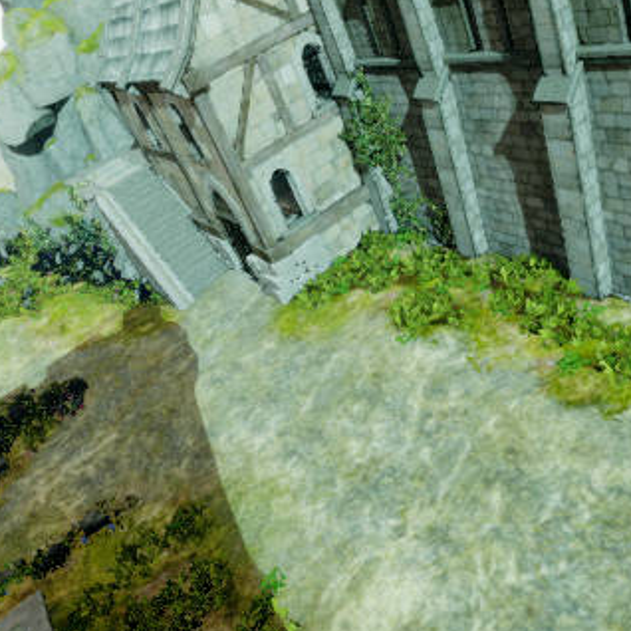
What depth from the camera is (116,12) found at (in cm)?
2110

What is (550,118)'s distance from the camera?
42.1 ft

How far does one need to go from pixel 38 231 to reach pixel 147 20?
54.0 ft

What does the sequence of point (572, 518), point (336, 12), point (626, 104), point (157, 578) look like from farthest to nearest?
1. point (336, 12)
2. point (157, 578)
3. point (626, 104)
4. point (572, 518)

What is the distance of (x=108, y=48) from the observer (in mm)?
21911

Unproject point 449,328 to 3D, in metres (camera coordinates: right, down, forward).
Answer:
(3.18, 0.19, 15.51)

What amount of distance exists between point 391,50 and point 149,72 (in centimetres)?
702

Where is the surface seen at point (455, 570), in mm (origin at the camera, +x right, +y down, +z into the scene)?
(2236, 4005, 11045)

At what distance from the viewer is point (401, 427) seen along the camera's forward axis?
14.2 meters

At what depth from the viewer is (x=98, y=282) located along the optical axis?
26686 mm

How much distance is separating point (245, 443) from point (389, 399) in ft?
12.1

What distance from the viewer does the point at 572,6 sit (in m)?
11.6

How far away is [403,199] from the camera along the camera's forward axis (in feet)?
64.3

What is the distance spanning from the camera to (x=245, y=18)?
650 inches

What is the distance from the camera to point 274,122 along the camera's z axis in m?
18.0

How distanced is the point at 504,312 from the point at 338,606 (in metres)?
7.38

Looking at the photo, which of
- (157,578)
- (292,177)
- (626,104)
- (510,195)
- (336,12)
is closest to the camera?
(626,104)

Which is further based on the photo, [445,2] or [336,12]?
[336,12]

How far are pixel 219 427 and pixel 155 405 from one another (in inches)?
108

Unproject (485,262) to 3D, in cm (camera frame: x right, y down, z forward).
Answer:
(441, -149, 1675)

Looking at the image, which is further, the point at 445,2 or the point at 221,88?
the point at 221,88

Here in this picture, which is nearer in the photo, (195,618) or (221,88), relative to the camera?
(195,618)

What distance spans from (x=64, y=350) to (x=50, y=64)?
13.8m
